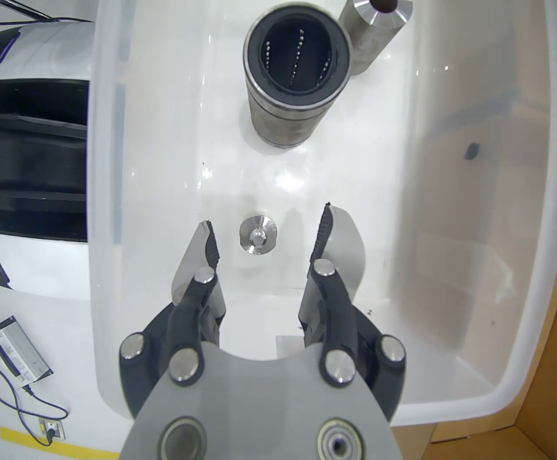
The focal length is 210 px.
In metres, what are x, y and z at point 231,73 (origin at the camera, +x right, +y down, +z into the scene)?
(-0.031, -0.113, 0.154)

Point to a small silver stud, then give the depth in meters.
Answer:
[259,235], 0.167 meters

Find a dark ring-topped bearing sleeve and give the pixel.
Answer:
(296, 73)

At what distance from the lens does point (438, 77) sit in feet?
0.46

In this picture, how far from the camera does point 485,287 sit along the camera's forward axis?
4.04 inches

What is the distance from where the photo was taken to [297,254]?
0.570 ft

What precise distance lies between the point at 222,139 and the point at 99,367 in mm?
149

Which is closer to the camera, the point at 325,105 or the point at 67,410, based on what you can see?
the point at 325,105

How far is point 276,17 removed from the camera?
8.9 centimetres

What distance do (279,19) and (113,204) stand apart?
0.351ft

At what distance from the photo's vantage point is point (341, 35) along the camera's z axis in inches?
3.48

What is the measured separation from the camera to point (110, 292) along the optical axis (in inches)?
3.07

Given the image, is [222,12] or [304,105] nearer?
[304,105]

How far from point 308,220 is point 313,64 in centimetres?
10.5

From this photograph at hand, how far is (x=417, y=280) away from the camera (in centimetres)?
15.4

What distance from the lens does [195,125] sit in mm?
155

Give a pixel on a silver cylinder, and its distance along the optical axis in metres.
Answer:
(374, 30), 0.110 metres

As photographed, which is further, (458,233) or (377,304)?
(377,304)

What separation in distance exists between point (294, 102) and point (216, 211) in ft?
0.34

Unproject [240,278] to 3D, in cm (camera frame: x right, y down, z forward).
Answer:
(-2.7, 4.7, 17.4)
